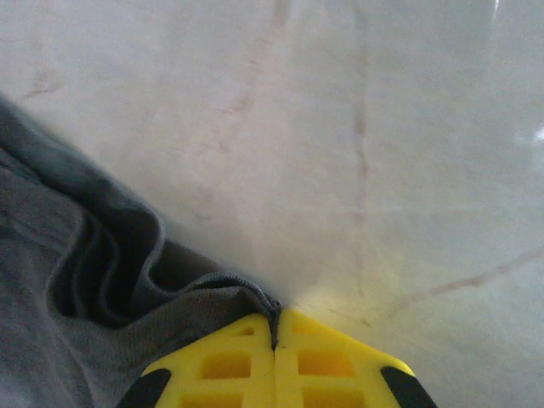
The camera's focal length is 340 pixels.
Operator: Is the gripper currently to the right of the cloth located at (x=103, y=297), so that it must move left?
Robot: Yes
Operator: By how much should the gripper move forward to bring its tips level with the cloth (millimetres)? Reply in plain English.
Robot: 6 mm from the fingertips.
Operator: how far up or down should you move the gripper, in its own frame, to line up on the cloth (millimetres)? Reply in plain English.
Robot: You need 6 mm up.
